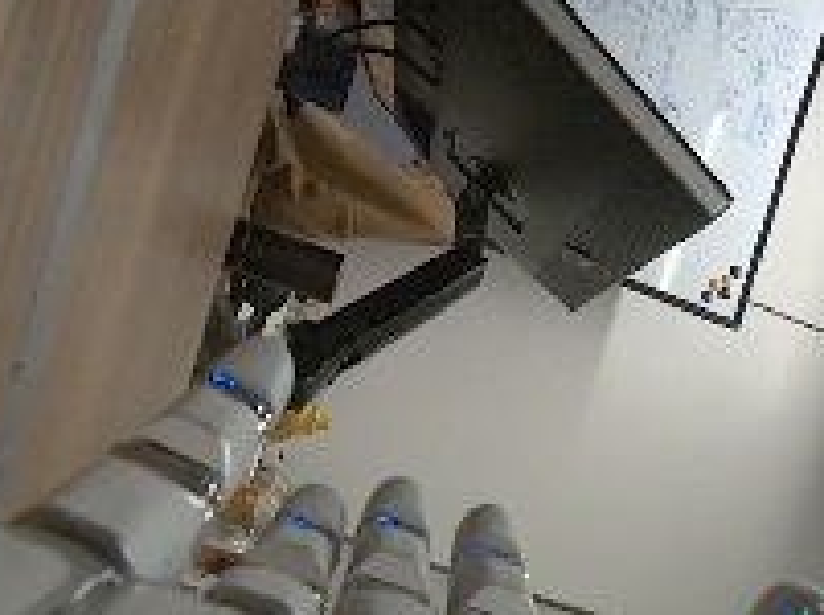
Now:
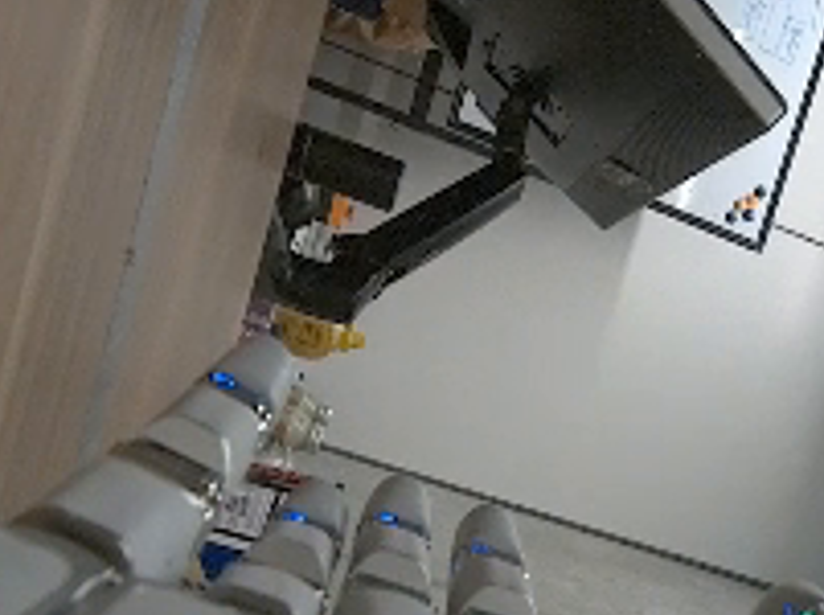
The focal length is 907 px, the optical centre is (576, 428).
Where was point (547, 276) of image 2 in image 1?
[518, 356]
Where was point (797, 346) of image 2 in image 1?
[779, 422]
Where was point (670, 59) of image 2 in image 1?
[617, 149]
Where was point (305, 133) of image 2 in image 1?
[245, 231]
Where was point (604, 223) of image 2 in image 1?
[572, 304]
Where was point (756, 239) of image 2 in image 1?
[733, 317]
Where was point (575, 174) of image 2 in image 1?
[539, 259]
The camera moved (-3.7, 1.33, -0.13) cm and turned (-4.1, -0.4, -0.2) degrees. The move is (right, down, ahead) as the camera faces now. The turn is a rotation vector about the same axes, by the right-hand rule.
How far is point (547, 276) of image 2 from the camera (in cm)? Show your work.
Same point in image 1: (518, 356)
Lens distortion: small, but non-square pixels can throw off triangulation
Depth by eye ≈ 237.4 cm
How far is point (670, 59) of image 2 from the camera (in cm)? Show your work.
Same point in image 1: (617, 149)
Lens distortion: small, but non-square pixels can throw off triangulation
Depth by eye ≈ 78.8 cm
